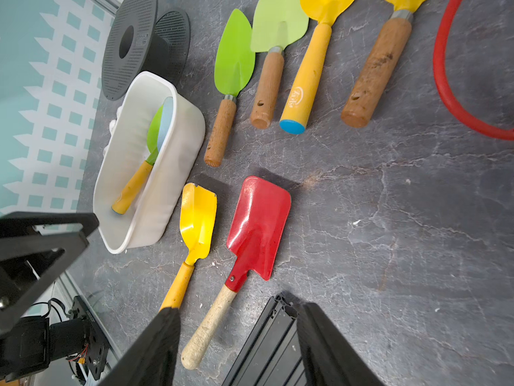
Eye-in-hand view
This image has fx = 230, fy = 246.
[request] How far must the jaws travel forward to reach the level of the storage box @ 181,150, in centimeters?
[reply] 23.2 cm
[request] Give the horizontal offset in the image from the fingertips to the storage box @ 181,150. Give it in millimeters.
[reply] 79 mm to the left
